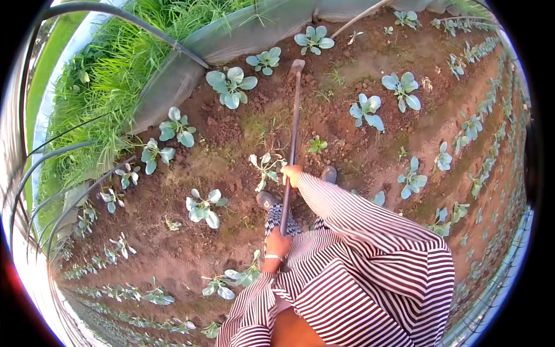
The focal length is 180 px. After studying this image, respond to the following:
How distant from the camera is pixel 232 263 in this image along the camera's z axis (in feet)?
4.126

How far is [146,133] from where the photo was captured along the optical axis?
1.211 meters

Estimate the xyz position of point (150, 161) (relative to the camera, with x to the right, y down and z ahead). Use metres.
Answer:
(-0.878, -0.029, 1.119)

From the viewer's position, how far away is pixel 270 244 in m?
0.485

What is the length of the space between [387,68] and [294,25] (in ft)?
2.624

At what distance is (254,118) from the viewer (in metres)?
1.224

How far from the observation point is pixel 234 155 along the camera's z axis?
1.246 metres

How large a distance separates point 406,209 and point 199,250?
1773 millimetres

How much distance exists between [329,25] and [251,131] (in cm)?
104.3

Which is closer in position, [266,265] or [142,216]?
[266,265]

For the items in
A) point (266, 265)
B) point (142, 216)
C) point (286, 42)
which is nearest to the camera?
point (266, 265)

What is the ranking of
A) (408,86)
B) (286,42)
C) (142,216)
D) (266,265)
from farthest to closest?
(142,216) > (286,42) > (408,86) > (266,265)

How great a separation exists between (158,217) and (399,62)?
238.4 cm

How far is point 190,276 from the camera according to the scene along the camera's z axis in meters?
1.276

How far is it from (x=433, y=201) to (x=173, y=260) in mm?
2389

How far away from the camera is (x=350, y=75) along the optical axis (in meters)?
1.095

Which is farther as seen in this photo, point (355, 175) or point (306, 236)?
point (355, 175)

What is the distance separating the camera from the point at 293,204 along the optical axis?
122.6 cm

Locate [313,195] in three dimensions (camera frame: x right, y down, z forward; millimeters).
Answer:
(128, 85, 478)

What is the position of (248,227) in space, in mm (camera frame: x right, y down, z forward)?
(-143, 468, 1267)

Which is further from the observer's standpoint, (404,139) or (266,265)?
(404,139)

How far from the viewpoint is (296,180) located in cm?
58.9

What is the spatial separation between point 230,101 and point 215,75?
20.0 cm
